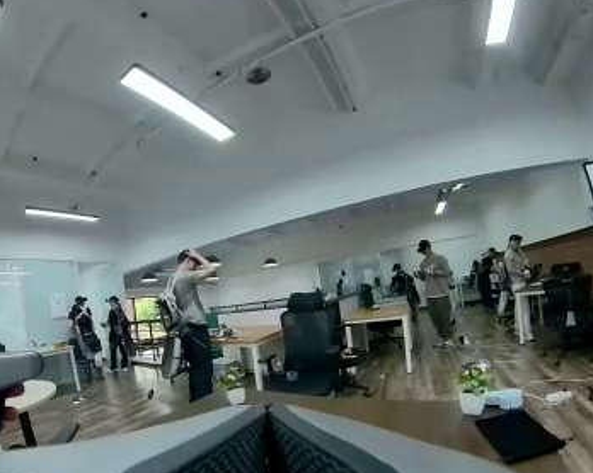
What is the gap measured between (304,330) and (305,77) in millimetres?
2829

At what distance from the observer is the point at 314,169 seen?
11.211 ft

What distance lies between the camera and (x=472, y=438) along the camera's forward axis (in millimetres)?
449

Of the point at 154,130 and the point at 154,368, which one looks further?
the point at 154,368

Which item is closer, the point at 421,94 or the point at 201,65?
the point at 201,65

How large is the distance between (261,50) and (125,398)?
4581mm

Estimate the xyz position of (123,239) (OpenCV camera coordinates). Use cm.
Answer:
(-384.7, -5.1, 506.3)

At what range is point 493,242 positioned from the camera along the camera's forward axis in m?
4.566

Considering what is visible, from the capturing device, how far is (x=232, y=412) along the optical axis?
82 millimetres

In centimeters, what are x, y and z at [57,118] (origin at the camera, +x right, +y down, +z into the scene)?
(-294.8, -165.4, 241.1)

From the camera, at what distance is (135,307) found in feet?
16.039

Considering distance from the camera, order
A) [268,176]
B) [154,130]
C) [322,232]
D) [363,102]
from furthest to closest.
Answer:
[322,232]
[268,176]
[363,102]
[154,130]

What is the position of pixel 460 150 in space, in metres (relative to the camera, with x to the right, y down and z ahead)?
(1.870, -1.023, 2.720)

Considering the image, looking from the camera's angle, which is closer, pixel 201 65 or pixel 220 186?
pixel 201 65

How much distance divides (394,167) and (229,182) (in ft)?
7.854

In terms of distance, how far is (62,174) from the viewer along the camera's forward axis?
341.9 cm

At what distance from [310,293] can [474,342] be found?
290.8cm

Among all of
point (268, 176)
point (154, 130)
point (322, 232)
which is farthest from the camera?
point (322, 232)

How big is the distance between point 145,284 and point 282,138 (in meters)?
4.195

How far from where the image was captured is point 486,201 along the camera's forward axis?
4.733 meters

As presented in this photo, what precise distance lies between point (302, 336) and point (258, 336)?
648 mm

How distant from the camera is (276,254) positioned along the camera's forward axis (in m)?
5.404

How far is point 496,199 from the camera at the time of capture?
15.042ft
